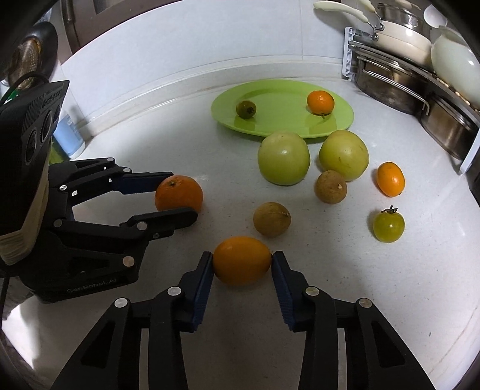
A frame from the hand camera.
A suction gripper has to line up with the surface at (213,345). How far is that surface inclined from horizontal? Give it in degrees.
Approximately 0 deg
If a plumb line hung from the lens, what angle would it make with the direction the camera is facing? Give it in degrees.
Approximately 39 deg
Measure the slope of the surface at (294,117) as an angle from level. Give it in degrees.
Approximately 0 deg
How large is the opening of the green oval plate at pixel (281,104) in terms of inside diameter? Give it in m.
Approximately 0.20 m
